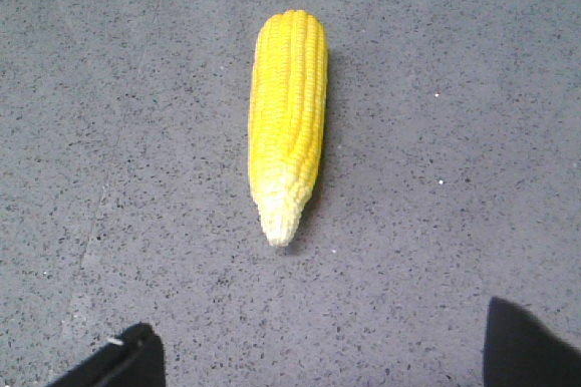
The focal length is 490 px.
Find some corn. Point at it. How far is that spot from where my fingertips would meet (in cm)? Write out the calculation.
Where the fingertips would meet: pixel (330, 355), depth: about 11.7 cm
Corn: pixel (291, 56), depth: about 32.5 cm
Forward = object depth - fingertip depth = 32.5 - 11.7 = 20.8 cm
Right of the fingertips: about -2.0 cm
Down from the fingertips: about -13.9 cm
Distance = sqrt(forward^2 + right^2 + down^2) = sqrt(20.8^2 + (-2.0)^2 + (-13.9)^2) = 25.1 cm
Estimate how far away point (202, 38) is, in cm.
40.7
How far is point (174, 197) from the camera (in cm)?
31.9
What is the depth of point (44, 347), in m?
0.27
